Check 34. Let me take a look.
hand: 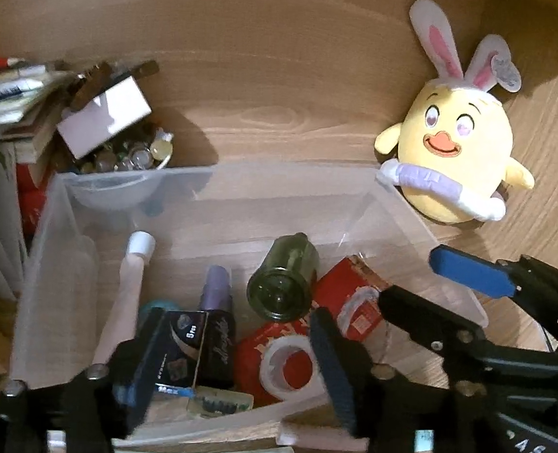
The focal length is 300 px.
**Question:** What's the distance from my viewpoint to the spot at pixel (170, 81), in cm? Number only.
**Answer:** 25.5

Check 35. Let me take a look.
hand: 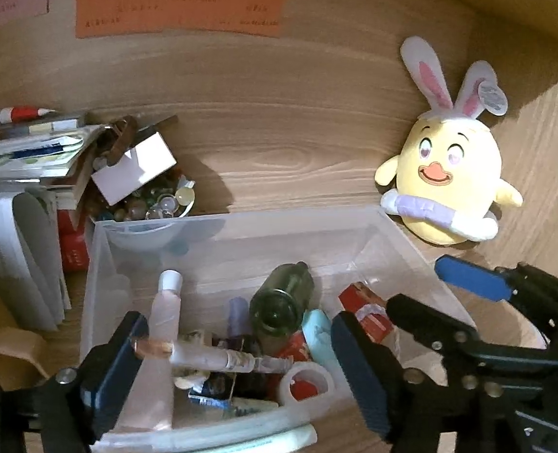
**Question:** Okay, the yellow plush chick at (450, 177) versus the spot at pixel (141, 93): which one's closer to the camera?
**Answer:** spot at pixel (141, 93)

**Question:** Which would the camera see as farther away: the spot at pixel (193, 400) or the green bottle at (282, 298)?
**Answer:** green bottle at (282, 298)

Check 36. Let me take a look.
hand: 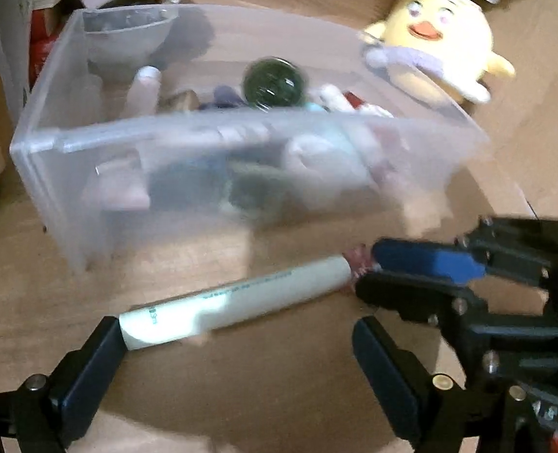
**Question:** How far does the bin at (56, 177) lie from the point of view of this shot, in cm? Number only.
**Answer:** 6.9

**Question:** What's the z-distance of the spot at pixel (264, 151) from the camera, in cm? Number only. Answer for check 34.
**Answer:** 35.3

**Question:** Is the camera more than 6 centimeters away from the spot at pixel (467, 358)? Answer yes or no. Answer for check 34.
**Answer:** Yes

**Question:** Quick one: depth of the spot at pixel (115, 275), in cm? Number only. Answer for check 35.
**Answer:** 21.9

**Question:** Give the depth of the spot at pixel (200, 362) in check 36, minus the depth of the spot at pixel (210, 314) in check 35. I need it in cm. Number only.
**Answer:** -13.3

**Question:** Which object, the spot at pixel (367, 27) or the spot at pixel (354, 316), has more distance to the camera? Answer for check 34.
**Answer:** spot at pixel (367, 27)

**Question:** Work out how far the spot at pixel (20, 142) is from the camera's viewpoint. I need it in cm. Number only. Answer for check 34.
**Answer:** 14.1

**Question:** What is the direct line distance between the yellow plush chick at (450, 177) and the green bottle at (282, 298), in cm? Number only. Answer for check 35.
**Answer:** 26.1

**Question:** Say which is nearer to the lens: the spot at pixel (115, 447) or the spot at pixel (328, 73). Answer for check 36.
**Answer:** spot at pixel (115, 447)

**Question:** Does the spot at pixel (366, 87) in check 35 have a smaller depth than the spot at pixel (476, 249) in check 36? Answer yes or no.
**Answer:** No

